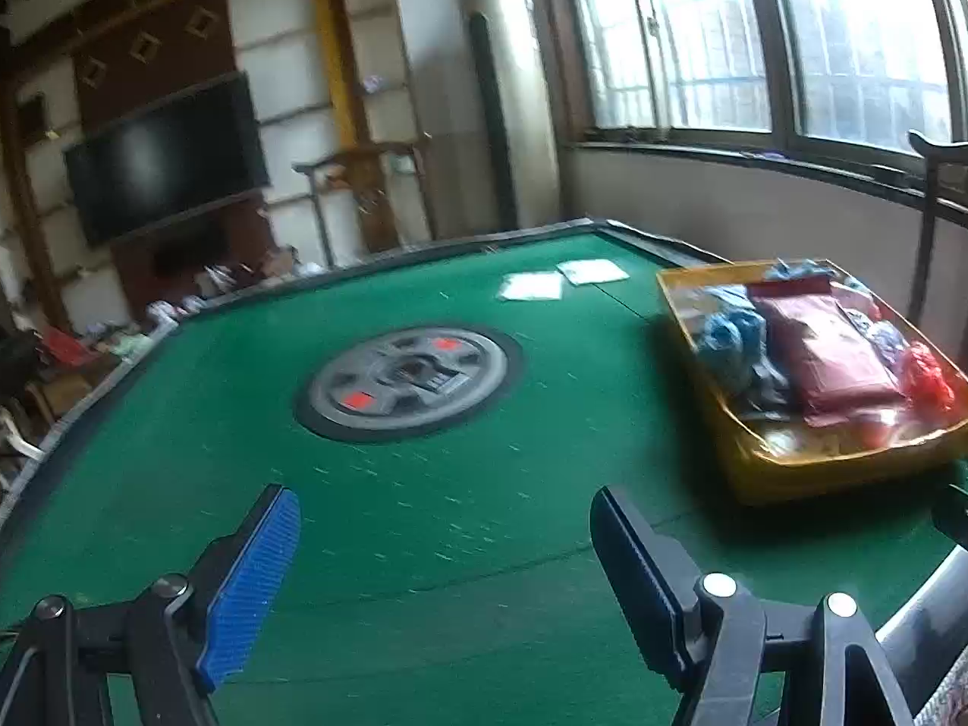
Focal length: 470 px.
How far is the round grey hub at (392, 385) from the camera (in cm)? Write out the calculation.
Real span ≈ 22.3 cm
Opposite edges: (297, 407), (516, 357)
Span in the image = √((516 - 297)² + (407 - 357)²) = 225 px
Depth = focal length × real span / span in the image = 470 × 22.3 / 225 = 46.6 cm
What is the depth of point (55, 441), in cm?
41.2
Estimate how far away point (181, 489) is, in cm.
34.5
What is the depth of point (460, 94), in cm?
234.7
